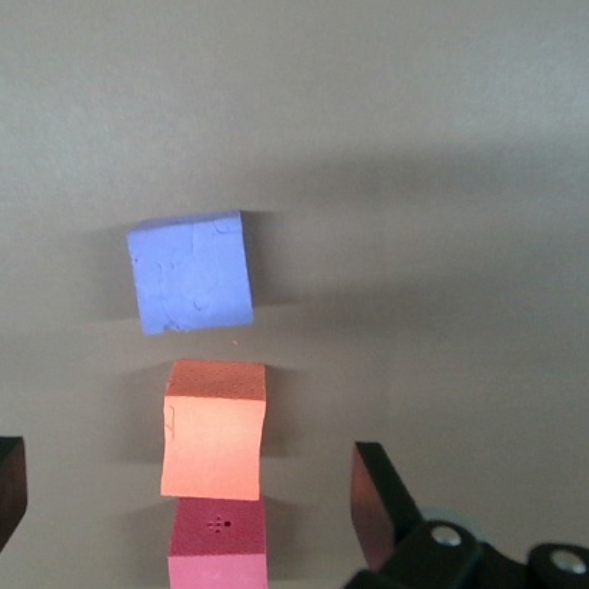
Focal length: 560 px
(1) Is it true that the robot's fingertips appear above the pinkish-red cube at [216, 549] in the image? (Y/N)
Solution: Y
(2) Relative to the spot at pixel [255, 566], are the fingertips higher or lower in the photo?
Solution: higher
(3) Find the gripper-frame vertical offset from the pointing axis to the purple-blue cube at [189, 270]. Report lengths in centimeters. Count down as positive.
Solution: -4.6
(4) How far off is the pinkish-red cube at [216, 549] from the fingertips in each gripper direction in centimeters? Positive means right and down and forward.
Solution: [+0.5, +12.8, +16.3]
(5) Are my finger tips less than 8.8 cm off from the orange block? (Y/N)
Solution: N
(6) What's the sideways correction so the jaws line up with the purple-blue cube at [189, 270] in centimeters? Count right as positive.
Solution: -0.9
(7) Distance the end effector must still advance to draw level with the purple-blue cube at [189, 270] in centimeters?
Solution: 14.0
